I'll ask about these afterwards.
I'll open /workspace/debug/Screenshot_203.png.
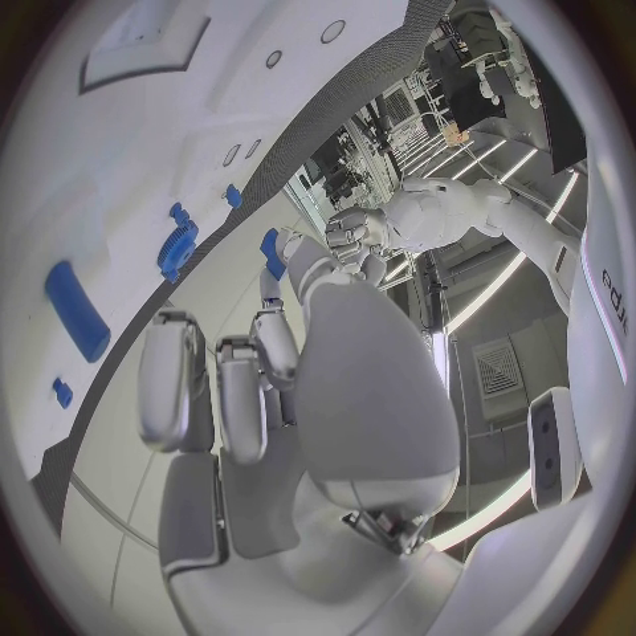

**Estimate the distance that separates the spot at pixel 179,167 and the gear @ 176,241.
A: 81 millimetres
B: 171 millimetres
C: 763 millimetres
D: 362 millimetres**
A

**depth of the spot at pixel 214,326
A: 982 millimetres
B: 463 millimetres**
A

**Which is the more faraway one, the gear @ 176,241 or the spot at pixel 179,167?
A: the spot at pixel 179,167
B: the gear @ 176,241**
B

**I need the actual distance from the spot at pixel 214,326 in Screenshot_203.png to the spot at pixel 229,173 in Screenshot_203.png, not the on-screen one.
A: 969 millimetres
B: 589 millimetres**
A

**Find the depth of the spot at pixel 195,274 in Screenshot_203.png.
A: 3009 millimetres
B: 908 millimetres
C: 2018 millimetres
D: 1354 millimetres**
B

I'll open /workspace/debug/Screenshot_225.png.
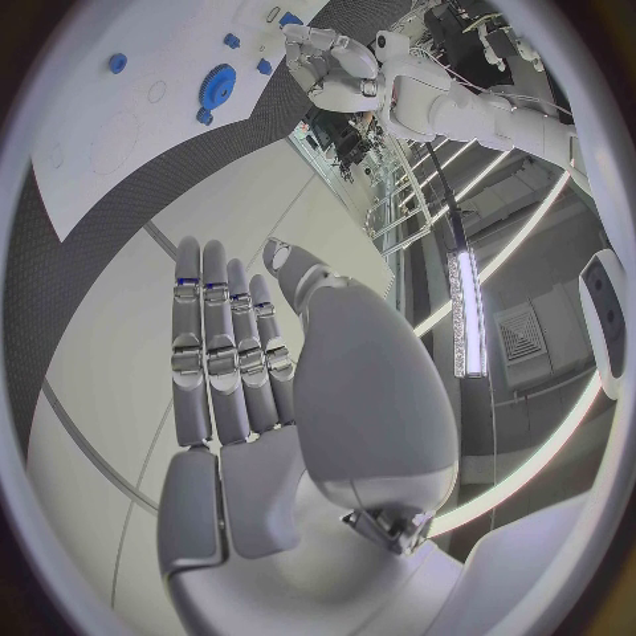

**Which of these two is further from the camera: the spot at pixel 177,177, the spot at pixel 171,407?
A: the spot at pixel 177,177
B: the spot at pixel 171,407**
B

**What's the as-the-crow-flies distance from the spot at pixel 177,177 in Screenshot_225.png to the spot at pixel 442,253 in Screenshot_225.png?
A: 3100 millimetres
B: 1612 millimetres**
A

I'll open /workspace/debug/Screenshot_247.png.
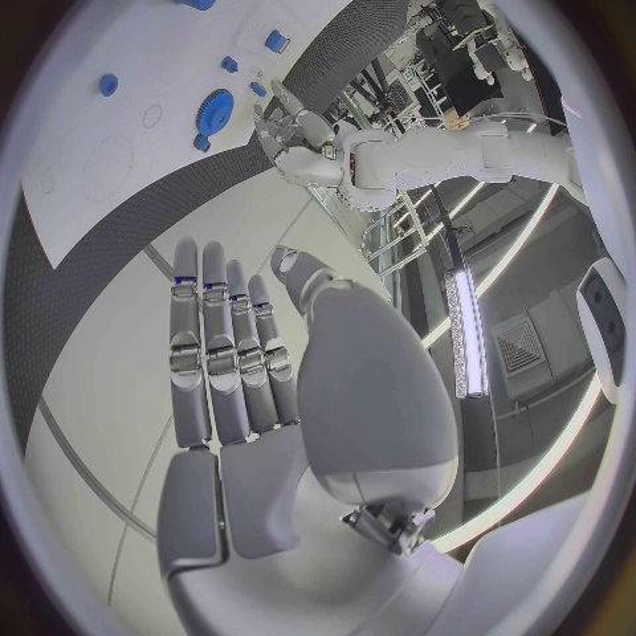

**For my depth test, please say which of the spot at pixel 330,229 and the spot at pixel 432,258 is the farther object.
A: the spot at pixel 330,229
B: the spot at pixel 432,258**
B

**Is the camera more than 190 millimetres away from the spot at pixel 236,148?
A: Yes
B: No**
A

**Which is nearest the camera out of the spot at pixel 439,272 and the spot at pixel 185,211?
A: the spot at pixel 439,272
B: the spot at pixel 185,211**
B

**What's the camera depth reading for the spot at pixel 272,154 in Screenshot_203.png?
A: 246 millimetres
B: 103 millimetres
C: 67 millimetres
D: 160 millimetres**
A

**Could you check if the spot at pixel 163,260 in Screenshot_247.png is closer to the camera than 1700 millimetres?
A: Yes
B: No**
A

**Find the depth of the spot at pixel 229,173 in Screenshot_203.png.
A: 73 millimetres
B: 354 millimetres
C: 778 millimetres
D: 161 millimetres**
D

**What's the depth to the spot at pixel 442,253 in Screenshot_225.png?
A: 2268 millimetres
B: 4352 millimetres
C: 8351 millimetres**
A

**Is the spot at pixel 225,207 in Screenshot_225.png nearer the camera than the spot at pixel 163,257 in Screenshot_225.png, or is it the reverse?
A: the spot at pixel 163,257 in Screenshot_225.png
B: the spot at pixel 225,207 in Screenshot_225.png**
A

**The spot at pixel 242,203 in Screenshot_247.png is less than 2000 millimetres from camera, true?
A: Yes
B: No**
A

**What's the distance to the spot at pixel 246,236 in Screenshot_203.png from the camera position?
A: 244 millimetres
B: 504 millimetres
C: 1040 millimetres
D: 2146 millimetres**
C

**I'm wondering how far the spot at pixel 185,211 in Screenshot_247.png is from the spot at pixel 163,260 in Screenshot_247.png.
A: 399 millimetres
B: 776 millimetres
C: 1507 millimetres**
B

